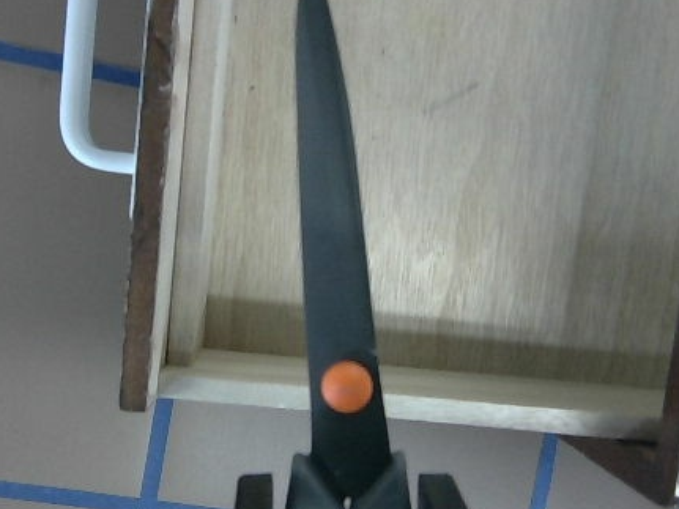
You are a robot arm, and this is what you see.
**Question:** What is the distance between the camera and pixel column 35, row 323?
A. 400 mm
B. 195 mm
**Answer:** A. 400 mm

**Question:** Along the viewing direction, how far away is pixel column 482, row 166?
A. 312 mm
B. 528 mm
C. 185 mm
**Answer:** A. 312 mm

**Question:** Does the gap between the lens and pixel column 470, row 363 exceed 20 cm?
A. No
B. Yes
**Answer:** B. Yes

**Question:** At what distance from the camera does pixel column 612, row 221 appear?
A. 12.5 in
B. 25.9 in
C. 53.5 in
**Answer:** A. 12.5 in

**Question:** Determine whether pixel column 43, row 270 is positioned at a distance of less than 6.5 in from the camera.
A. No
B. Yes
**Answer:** A. No

